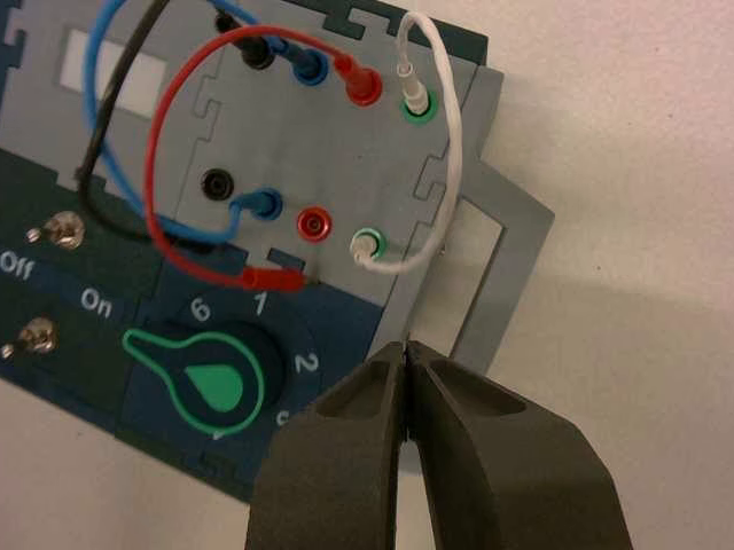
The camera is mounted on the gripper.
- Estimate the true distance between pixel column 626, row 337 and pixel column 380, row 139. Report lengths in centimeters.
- Approximately 13 cm
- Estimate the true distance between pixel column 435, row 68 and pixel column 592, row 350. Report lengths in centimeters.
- Approximately 13 cm
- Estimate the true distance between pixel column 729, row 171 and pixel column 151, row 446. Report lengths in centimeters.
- Approximately 27 cm
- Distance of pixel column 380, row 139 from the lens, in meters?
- Approximately 0.19 m
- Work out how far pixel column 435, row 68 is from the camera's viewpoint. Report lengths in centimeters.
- Approximately 18 cm
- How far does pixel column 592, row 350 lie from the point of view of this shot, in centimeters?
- Approximately 19 cm
